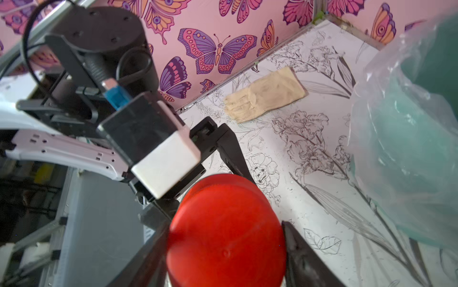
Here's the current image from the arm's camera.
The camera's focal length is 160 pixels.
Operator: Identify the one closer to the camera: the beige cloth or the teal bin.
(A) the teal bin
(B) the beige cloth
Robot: (A) the teal bin
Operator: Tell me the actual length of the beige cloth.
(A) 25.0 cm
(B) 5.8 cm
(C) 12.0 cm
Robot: (A) 25.0 cm
